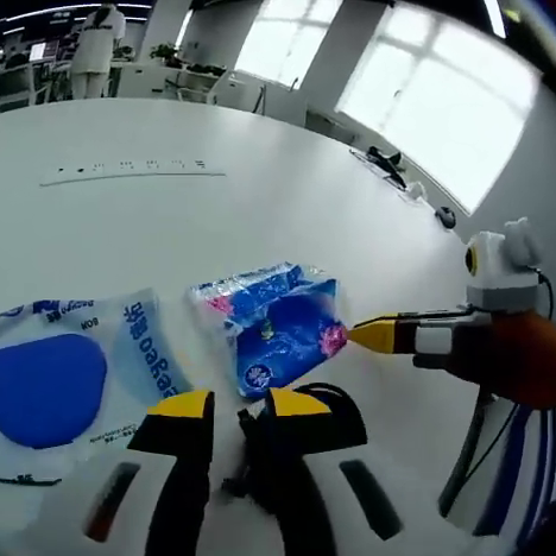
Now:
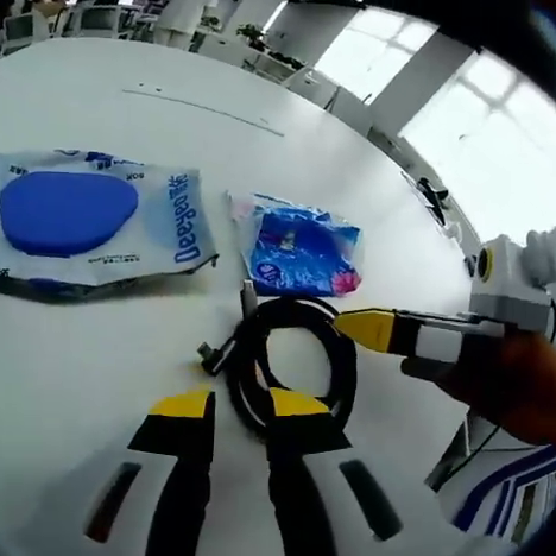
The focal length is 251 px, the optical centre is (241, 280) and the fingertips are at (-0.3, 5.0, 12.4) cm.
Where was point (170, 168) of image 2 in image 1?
[120, 298]
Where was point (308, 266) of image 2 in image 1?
[292, 343]
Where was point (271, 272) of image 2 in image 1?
[260, 375]
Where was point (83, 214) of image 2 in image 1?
[62, 393]
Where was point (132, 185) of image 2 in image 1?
[92, 339]
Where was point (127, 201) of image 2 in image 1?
[95, 362]
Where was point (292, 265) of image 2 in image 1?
[277, 352]
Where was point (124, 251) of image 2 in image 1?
[117, 422]
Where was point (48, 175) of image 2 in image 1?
[8, 351]
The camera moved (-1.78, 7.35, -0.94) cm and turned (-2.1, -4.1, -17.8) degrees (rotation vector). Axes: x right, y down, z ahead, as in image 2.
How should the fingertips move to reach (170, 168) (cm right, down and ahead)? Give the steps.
In image 1: (120, 298)
Lens distortion: too large to triangulate
Depth: about 19.1 cm
Right of the camera: about -6.0 cm
Down from the camera: about -9.5 cm
Offset = (right, down, depth) - fingertips = (-6.0, -9.5, 19.1) - (-0.3, 5.0, 12.4) = (-5.7, -14.5, 6.7) cm
Between the fingers? no
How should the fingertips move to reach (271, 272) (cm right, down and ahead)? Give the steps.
In image 1: (260, 375)
Lens distortion: small
Without the rotation = (260, 375) rotated by (2.1, 4.1, 17.8) degrees = (249, 369)
Shift in y = 369 - 272 = 97 px
Pixels from centre = 369 - 280 = 89 px
Depth = (focal length * move down - pixels from centre * move ahead) / shift = (251 * 7.35 - 89 * (-0.94)) / 97 = (1844.85 - (-83.66)) / 97 = 1928.51 / 97 = 19.9 cm
Right of the camera = (x - centre x) * depth / focal length = (271 - 241) * 19.9 / 251 = 2.4 cm
Down from the camera = (y - centre y) * depth / focal length = (272 - 280) * 19.9 / 251 = -0.6 cm
Offset = (right, down, depth) - fingertips = (2.4, -0.6, 19.9) - (-0.3, 5.0, 12.4) = (2.7, -5.6, 7.5) cm
Between the fingers? no
